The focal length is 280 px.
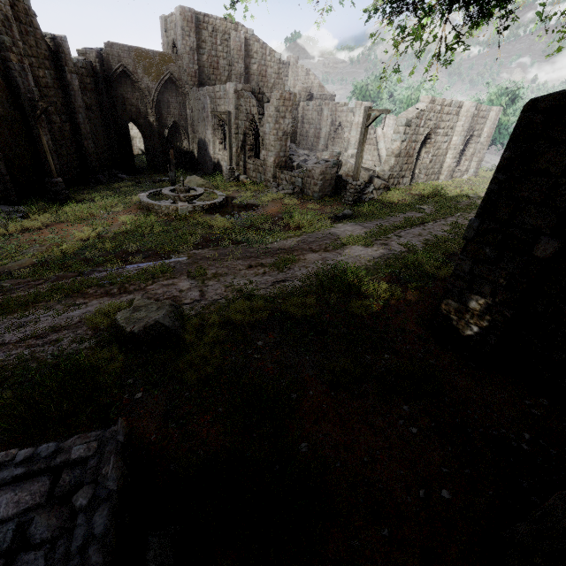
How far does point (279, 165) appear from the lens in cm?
1961

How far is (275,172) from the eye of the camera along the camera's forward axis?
19656 millimetres

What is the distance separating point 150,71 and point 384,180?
22.7 meters

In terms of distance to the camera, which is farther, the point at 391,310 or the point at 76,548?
the point at 391,310

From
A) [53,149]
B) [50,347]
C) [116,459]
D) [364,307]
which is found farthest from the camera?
[53,149]

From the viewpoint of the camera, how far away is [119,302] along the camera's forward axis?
23.1ft

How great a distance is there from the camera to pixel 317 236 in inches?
442

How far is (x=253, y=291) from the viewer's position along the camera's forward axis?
7.57 meters

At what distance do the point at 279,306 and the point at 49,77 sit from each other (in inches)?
872

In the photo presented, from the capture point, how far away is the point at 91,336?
5.84 m

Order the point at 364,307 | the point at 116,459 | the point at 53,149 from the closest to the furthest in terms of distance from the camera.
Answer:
the point at 116,459
the point at 364,307
the point at 53,149

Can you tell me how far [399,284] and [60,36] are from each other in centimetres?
2532

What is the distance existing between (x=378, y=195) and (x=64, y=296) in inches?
685

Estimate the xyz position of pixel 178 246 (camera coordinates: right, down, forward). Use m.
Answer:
(-3.76, -1.32, 10.16)

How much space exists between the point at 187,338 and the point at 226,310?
131cm

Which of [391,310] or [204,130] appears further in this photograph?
[204,130]

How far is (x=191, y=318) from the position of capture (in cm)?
662

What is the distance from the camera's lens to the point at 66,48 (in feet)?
60.7

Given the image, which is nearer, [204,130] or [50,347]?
[50,347]

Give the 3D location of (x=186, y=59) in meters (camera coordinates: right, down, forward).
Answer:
(-9.02, -20.80, 26.36)

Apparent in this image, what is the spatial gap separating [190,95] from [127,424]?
31.6 m

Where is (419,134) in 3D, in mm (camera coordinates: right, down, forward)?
(9702, -10518, 20094)

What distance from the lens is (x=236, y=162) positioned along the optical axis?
23266 millimetres
